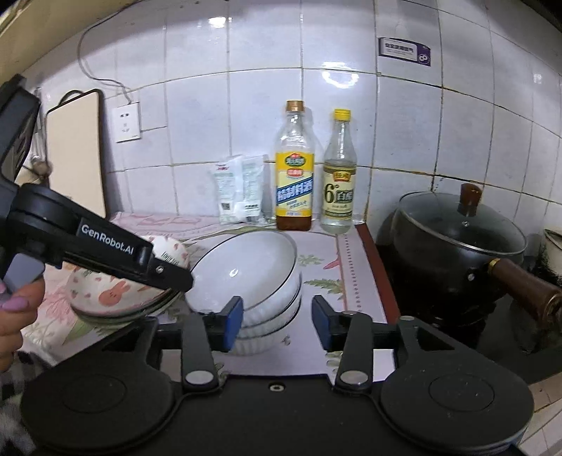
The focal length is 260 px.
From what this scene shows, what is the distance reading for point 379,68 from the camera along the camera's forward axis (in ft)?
1.367

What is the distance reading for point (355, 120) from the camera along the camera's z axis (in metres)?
0.481

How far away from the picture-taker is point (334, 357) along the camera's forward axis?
10.59 inches

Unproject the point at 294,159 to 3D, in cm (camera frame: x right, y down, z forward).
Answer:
(3.4, -16.2, 47.9)

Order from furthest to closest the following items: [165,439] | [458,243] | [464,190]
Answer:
[464,190] → [458,243] → [165,439]

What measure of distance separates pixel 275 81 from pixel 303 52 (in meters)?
0.087

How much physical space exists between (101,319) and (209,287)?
147 millimetres

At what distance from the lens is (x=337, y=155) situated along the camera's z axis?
18.81 inches

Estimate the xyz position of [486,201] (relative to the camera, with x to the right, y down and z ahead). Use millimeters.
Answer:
(537, -109, 502)

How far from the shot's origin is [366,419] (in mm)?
43

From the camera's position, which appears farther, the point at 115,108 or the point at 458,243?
the point at 115,108

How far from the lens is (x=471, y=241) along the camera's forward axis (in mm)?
281

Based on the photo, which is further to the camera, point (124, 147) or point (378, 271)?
point (124, 147)

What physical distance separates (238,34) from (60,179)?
65.0 cm

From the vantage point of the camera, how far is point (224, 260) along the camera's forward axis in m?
0.297

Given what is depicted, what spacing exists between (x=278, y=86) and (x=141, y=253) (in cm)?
47.7

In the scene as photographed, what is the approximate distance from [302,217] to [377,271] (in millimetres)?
197

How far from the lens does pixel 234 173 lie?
540 millimetres

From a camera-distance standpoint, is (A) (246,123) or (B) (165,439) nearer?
(B) (165,439)

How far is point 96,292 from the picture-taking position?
0.322 metres

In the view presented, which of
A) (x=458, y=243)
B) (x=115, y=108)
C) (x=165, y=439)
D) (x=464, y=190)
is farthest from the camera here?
(x=115, y=108)

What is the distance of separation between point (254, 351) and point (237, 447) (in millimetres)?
231

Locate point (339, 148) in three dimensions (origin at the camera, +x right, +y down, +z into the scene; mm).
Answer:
(121, -184, 473)
